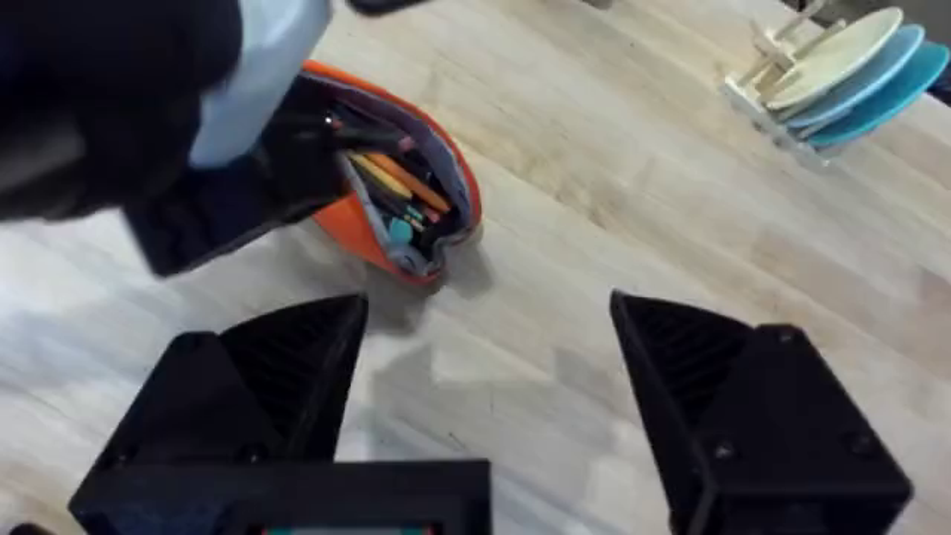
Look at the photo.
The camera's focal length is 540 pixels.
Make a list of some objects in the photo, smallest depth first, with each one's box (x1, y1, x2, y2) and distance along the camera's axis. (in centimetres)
1. orange pencil case: [300, 61, 481, 284]; 38.3 cm
2. blue plate: [786, 25, 924, 128]; 42.4 cm
3. blue plate: [808, 42, 950, 147]; 42.8 cm
4. orange pencil: [366, 153, 450, 214]; 42.9 cm
5. cream plate: [765, 7, 903, 110]; 45.2 cm
6. white dish rack: [721, 0, 848, 168]; 52.6 cm

